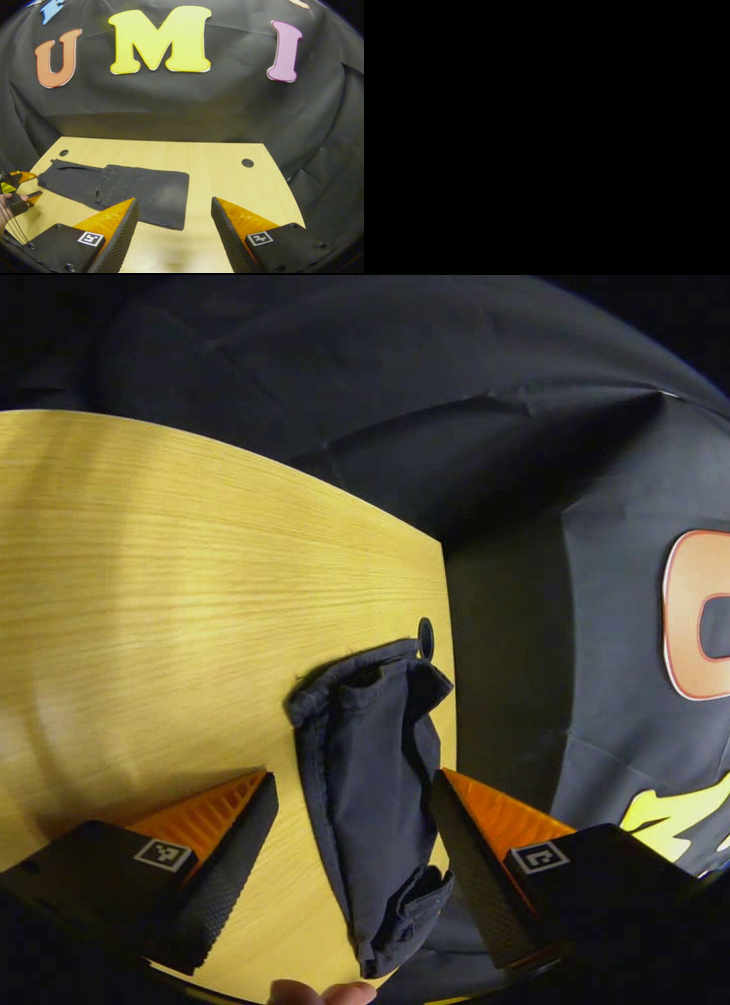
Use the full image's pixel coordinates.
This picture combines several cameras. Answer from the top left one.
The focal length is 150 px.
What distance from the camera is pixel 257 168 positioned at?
0.544m

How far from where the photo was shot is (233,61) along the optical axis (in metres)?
0.422

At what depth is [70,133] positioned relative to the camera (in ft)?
2.131

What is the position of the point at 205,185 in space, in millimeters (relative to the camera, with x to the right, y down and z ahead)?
(81, 188, 477)

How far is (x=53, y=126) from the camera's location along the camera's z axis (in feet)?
1.940

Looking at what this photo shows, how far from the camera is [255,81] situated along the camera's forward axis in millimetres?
466

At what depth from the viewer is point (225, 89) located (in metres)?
0.489

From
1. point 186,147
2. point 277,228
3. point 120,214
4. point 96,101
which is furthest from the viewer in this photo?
point 186,147

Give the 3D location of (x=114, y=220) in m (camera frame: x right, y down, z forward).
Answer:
(-0.053, 0.075, 0.091)

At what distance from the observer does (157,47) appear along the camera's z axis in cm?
39.0

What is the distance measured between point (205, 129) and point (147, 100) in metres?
0.274

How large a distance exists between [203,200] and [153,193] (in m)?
0.156

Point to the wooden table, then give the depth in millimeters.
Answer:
(221,187), 466 millimeters

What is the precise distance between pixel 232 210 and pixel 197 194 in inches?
14.20

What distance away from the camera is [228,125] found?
61.5 centimetres

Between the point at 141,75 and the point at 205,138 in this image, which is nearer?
the point at 141,75

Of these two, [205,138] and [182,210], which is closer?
[182,210]

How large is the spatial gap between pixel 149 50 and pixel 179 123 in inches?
13.37
